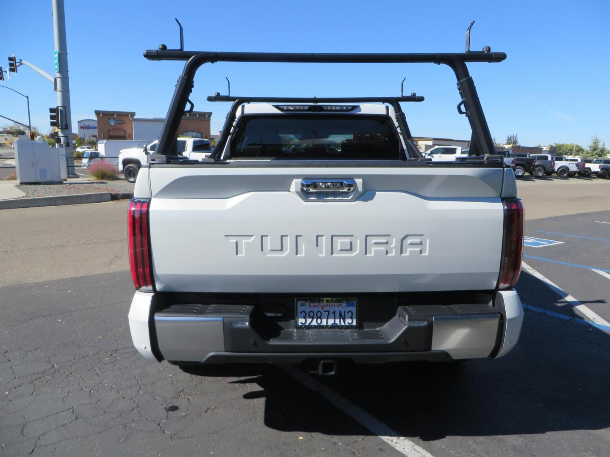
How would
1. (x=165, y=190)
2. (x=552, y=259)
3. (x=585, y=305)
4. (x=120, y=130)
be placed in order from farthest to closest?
1. (x=120, y=130)
2. (x=552, y=259)
3. (x=585, y=305)
4. (x=165, y=190)

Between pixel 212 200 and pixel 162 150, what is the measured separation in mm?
743

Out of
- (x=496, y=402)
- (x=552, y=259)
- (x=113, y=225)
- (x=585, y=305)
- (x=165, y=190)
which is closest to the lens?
(x=165, y=190)

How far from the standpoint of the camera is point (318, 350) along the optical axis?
8.98 feet

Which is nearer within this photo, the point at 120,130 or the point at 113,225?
the point at 113,225

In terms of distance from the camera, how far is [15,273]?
6.82 meters

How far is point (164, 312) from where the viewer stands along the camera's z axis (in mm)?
2754

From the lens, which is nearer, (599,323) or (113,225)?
(599,323)

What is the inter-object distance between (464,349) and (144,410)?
2.12 metres

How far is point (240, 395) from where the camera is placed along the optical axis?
3533 millimetres

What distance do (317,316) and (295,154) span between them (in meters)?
2.30

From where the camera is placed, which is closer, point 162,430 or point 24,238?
point 162,430

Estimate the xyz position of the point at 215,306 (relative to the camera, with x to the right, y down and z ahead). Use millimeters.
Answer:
(-514, 451, 2838)

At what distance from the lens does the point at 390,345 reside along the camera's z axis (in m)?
2.74

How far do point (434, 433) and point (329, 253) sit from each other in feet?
4.47

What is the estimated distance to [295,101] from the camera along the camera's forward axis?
5.19m

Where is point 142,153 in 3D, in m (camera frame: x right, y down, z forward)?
(-7.66, -3.54, 23.27)

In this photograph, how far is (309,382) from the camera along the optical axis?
376cm

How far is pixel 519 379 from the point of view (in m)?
3.82

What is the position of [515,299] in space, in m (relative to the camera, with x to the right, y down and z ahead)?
(1.20, 0.41, 2.81)

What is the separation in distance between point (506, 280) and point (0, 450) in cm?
309

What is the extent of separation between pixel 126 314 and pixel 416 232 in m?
3.64

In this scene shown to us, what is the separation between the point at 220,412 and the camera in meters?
3.29
